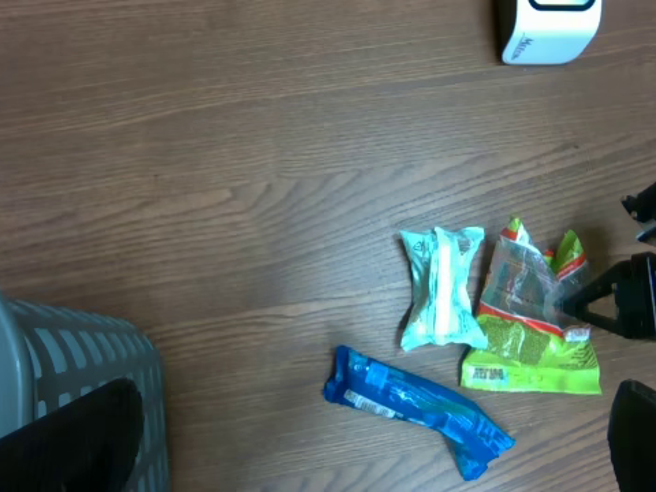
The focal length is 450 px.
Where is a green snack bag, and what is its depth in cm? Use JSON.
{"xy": [536, 357], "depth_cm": 43.5}
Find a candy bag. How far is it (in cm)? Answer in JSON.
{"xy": [442, 250], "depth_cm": 41.1}
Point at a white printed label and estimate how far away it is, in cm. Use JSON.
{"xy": [362, 403], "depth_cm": 40.3}
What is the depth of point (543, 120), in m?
0.491
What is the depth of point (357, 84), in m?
0.475
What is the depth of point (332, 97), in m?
0.470
